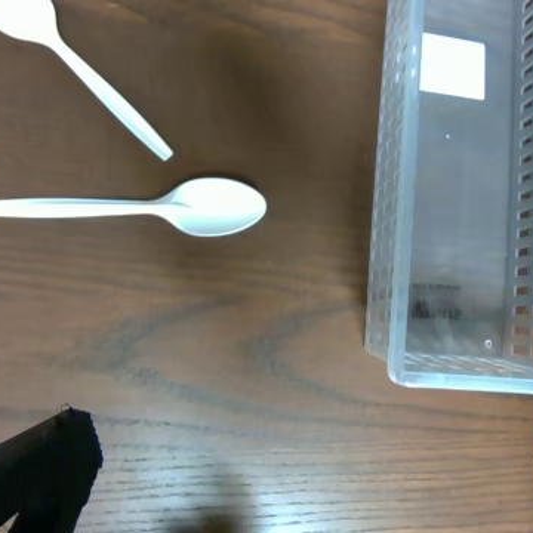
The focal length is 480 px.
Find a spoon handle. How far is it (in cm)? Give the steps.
Location: (113, 101)
Endpoints: (55, 43), (170, 157)
Apparent size = sqrt((170 - 55)**2 + (157 - 43)**2) = 162 px
Physical size ~ 10.1 cm
Distance = focal length * physical size / apparent size = 480 * 10.1 / 162 = 29.9 cm
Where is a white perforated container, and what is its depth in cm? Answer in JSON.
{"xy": [495, 279], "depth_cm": 34.4}
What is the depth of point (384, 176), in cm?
30.6
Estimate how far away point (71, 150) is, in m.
0.297
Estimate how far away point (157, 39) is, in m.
0.315
